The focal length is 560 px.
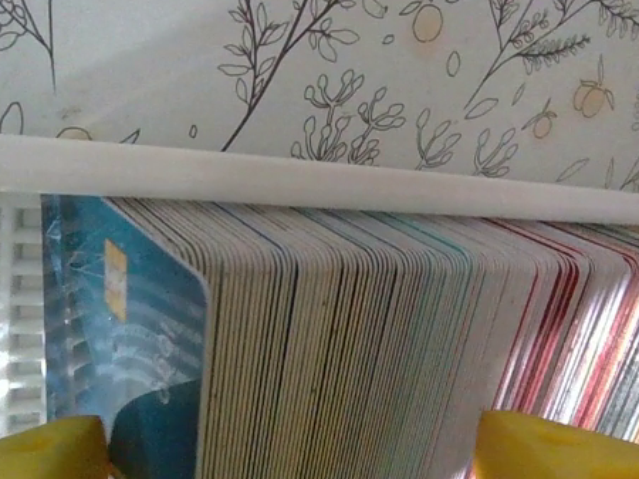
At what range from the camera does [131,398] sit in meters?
0.087

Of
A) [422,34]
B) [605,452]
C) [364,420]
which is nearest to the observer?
[605,452]

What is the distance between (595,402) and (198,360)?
0.336ft

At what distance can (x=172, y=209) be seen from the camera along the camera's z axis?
83mm

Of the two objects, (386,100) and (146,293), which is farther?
(386,100)

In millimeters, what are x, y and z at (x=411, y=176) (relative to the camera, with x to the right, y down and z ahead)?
(16, -11, 102)

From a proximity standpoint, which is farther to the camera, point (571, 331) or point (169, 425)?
point (571, 331)

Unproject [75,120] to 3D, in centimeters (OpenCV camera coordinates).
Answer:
(-5.0, -2.5, 11.1)

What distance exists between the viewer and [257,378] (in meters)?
0.083

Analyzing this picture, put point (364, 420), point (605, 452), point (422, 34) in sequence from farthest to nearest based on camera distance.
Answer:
1. point (422, 34)
2. point (364, 420)
3. point (605, 452)

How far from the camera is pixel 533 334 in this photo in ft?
0.368

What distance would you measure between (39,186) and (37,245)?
0.047 m

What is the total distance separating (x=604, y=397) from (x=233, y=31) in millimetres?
120

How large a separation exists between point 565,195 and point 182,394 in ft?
0.296

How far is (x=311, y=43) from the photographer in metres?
0.127

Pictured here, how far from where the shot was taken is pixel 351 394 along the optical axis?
95mm

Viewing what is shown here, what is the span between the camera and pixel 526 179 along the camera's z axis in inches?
6.93

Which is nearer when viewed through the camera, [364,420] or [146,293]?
[146,293]

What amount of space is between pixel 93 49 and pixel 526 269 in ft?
0.307

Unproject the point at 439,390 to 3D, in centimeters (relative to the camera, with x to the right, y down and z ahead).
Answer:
(2.2, 2.8, 10.6)

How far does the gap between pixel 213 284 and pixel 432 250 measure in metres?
0.039

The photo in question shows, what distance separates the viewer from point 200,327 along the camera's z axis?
2.92 inches

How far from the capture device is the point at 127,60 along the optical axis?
0.111 meters
